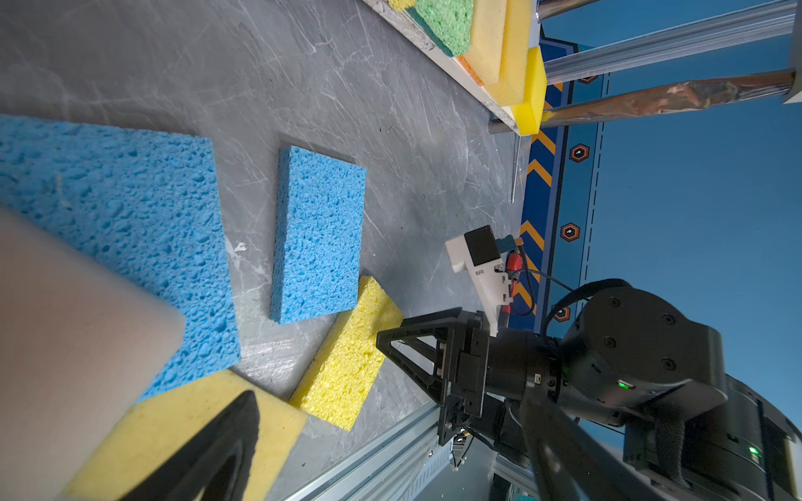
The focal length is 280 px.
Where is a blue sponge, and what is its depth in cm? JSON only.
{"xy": [321, 183], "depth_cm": 21.7}
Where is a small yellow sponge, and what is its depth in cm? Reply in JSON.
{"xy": [338, 380], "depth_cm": 25.3}
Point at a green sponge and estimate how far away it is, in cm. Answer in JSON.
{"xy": [444, 18], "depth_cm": 20.3}
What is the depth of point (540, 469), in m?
0.09
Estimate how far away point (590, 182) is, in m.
0.72
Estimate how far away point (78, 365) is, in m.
0.10
